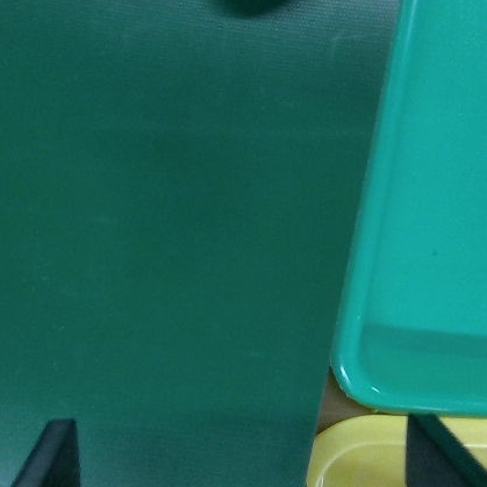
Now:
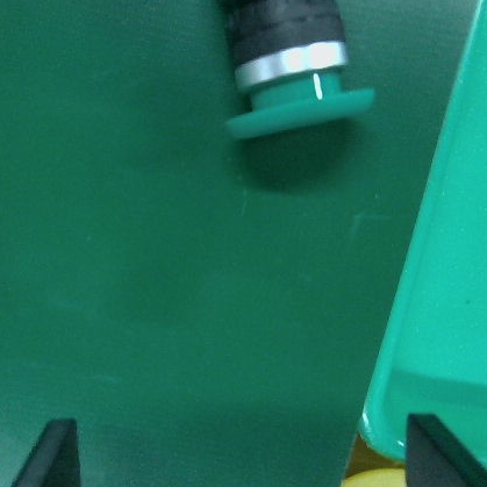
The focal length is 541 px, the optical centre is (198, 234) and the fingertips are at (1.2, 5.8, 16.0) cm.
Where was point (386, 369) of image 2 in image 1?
[359, 320]
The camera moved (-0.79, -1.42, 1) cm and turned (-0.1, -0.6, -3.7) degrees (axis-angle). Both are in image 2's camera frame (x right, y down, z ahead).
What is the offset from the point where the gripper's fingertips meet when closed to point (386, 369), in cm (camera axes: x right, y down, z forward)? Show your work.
Same point in image 1: (359, 320)
Lens distortion: small
Corrected for the turn = (359, 320) rotated by (0.1, 0.6, 3.7) degrees = (359, 330)
Shift in y = 330 - 369 = -39 px
Pixels from centre = 330 - 234 = 96 px
Depth = (focal length · move down - pixels from centre · move ahead) / shift = (541 · (-1.42) - 96 · 1) / (-39) = (-768.22 - 96) / (-39) = -864.22 / (-39) = 22.2 cm
Right of the camera = (x - centre x) · depth / focal length = (386 - 198) · 22.2 / 541 = 7.7 cm
Down from the camera = (y - centre y) · depth / focal length = (369 - 234) · 22.2 / 541 = 5.5 cm
Offset = (right, down, depth) - fingertips = (7.7, 5.5, 22.2) - (1.2, 5.8, 16.0) = (6.5, -0.3, 6.2) cm
If I closed now, would that point be between the fingertips? no
